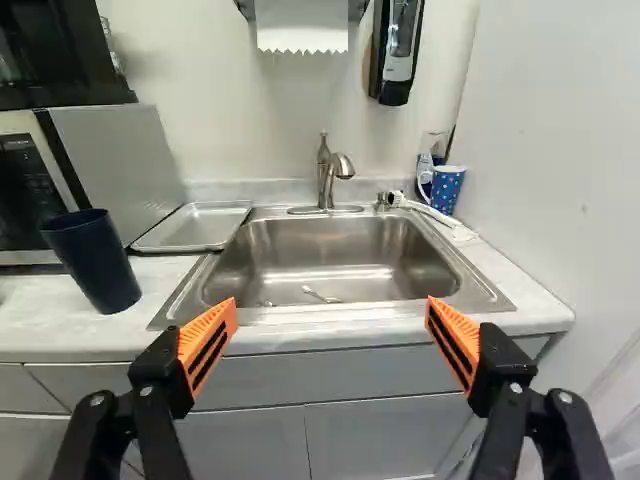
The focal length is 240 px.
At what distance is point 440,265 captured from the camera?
57.7 cm

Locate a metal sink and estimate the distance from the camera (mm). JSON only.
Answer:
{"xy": [330, 262], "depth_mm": 842}

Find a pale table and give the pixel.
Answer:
(40, 322)

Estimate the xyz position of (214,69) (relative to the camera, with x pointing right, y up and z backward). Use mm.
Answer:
(-338, 535, -695)

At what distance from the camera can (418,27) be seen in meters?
0.604

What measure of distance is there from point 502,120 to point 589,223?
326mm

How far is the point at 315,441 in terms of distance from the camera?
1.742 feet

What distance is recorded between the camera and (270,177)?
2.834ft

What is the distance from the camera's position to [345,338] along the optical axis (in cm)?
39.1

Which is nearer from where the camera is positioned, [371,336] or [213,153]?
[371,336]

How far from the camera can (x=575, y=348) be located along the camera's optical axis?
405 millimetres

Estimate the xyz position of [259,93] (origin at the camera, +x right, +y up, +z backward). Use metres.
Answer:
(-0.216, 0.487, -0.734)

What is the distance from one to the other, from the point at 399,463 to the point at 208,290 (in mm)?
688

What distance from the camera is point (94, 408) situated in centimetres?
9.5

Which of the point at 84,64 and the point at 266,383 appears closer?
the point at 266,383

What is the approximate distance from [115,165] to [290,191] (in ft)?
1.574

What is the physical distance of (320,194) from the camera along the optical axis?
0.780m

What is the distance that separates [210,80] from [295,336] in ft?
2.577

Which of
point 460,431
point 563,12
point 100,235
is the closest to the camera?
point 100,235
